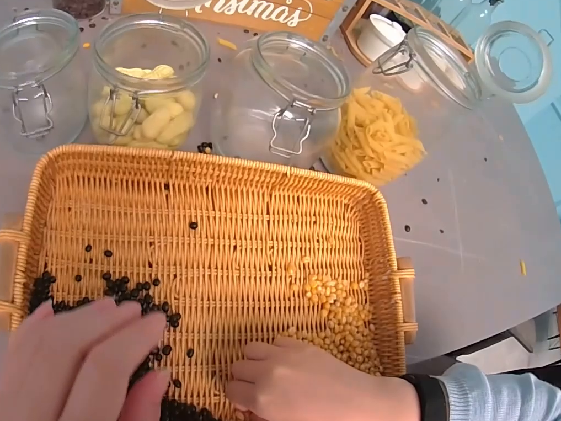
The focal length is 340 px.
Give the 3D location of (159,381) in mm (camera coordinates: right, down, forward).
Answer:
(-45, 65, 112)

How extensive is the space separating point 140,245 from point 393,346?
0.877 feet

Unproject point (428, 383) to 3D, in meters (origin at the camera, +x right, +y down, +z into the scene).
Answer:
(0.110, 0.118, 0.203)

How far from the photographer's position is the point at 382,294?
0.34 m

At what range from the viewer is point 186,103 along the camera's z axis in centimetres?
31.0

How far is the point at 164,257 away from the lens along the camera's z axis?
286 millimetres

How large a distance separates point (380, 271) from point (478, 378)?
16.7 cm

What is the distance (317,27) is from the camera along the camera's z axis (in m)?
0.50

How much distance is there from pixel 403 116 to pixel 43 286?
41.2cm

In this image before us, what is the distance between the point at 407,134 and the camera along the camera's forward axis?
36.8 cm

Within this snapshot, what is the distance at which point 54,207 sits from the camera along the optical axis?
0.850 feet

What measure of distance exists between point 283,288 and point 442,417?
0.19m

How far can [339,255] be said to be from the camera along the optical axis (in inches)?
14.41

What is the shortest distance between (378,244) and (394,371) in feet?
0.45

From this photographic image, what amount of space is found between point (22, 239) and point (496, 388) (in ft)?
1.27

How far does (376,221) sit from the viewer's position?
373 millimetres

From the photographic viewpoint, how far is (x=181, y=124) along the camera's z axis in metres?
0.29

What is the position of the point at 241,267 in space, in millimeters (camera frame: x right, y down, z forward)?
(-36, 53, 315)
